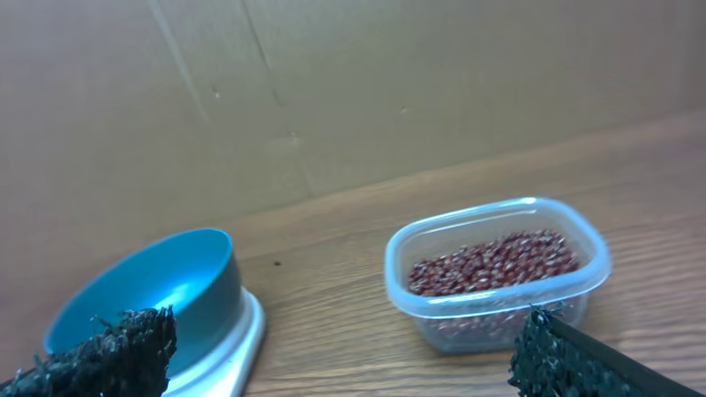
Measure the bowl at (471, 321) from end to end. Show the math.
True size ≈ 15.3 cm
Opposite edges: (390, 300), (607, 249)
Size in pixels = √((607 - 390)² + (300 - 249)²) = 223 px
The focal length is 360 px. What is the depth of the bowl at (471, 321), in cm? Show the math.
Distance = focal length × true size / size in pixels = 360 × 15.3 / 223 = 24.7 cm
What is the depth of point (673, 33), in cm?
49.7
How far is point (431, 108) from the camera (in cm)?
56.9
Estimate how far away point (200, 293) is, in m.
0.28
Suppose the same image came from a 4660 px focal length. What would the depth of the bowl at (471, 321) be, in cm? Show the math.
Distance = focal length × true size / size in pixels = 4660 × 15.3 / 223 = 319.7 cm
